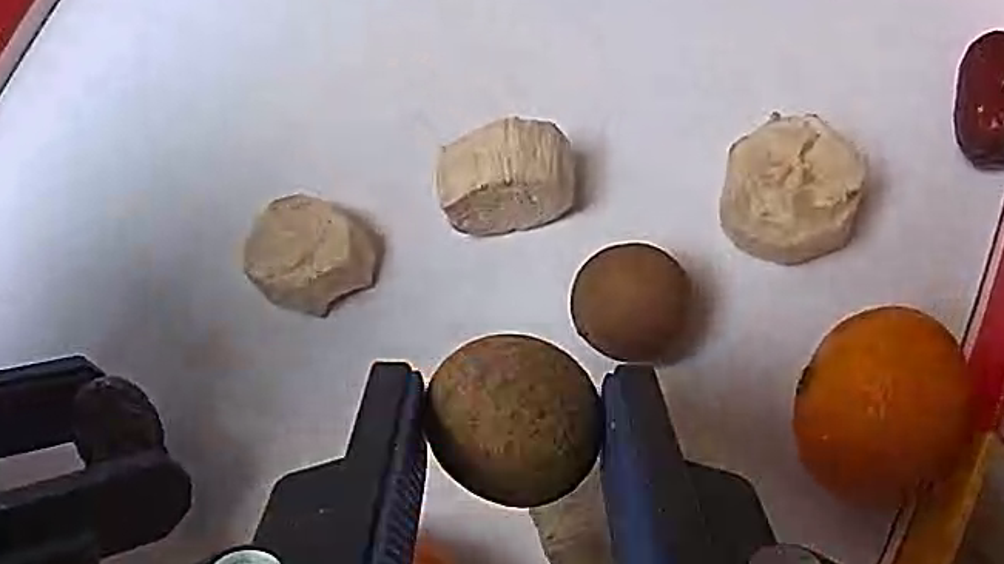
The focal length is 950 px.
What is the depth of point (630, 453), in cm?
10.0
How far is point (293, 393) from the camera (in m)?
0.187
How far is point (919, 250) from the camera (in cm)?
17.0
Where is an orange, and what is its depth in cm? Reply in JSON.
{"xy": [886, 378], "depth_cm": 13.6}
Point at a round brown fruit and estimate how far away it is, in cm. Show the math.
Location: (509, 398)
Edge pixels: (514, 335), (514, 506)
Apparent span = 506 - 335 = 171 px
Physical span ≈ 2.2 cm
Distance = focal length * physical span / apparent span = 950 * 2.2 / 171 = 12.2 cm
